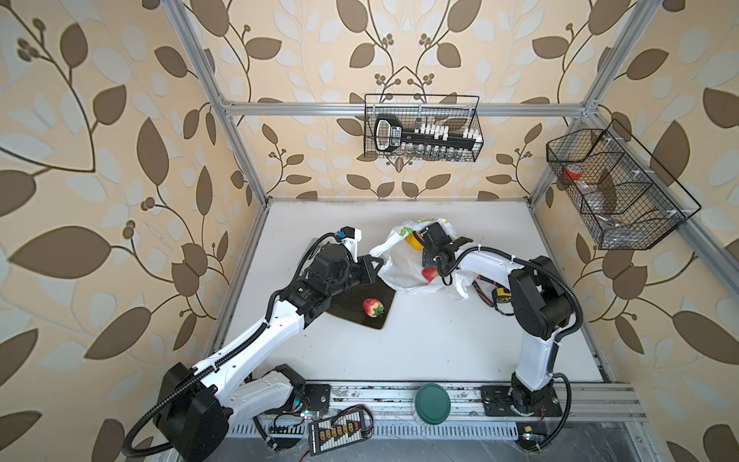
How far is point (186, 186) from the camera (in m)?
0.800
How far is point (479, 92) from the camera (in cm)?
91.1
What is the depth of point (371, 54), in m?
0.828
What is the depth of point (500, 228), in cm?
114.1
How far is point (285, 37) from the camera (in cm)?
79.9
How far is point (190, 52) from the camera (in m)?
0.800
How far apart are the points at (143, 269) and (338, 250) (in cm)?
46.9
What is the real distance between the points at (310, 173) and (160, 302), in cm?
66.2
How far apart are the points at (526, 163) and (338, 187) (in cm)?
76.7
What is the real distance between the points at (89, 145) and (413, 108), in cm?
79.6
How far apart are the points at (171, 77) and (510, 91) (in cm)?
98.0
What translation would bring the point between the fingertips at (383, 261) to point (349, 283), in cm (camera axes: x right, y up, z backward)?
-7.9, -3.7, 11.6
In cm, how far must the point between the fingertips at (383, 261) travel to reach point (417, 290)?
17.6
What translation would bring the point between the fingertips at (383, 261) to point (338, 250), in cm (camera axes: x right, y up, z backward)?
-9.6, 4.4, 17.1
